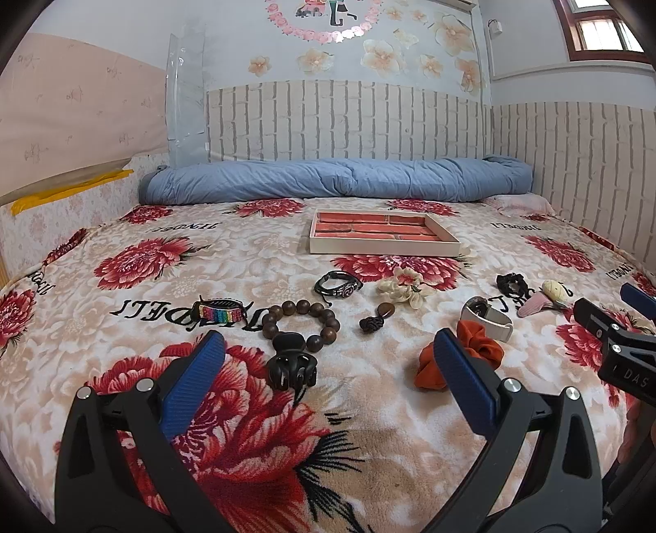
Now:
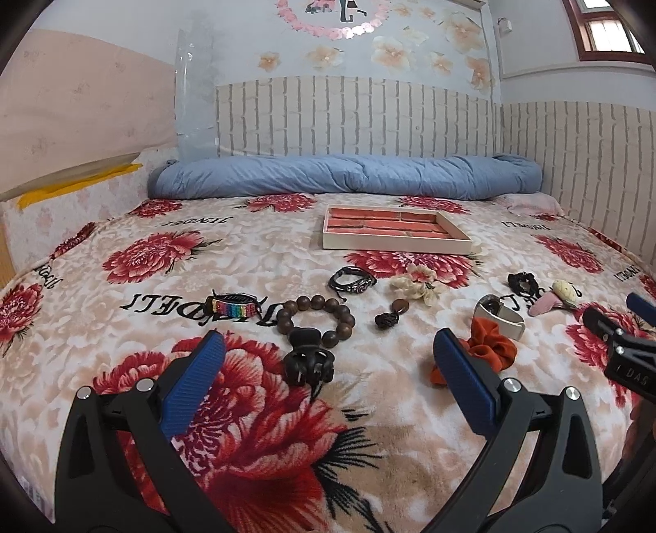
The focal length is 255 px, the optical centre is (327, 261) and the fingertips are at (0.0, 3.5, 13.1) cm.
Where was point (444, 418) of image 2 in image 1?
[429, 422]
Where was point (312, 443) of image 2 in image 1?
[295, 446]
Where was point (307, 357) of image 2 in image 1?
[290, 361]
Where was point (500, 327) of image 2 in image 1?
[486, 329]
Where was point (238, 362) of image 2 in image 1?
[224, 367]
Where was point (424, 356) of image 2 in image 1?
[409, 359]
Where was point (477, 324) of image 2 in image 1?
[462, 326]
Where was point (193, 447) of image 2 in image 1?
[179, 450]
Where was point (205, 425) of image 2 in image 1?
[190, 428]
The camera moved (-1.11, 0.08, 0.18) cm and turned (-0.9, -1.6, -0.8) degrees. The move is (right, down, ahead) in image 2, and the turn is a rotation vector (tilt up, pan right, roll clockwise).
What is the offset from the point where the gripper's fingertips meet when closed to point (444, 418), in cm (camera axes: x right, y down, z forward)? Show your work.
Same point in image 1: (429, 422)
Lens distortion: too large to triangulate
Estimated depth ≈ 17.3 cm
Right of the camera ≈ 10.2 cm
Down from the camera ≈ 13.8 cm
From the fingertips = (right, down, depth) - fingertips = (10.2, 13.8, 17.3) - (0.0, 3.5, 13.1) = (10.2, 10.3, 4.2) cm
Would closing now pinch that exact spot? no
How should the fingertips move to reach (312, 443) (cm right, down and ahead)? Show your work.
Same point in image 1: (295, 446)
Lens distortion: too large to triangulate
Estimated depth ≈ 15.9 cm
Right of the camera ≈ -1.2 cm
Down from the camera ≈ 14.0 cm
From the fingertips = (right, down, depth) - fingertips = (-1.2, 14.0, 15.9) - (0.0, 3.5, 13.1) = (-1.2, 10.5, 2.8) cm
Would closing now pinch that exact spot? no
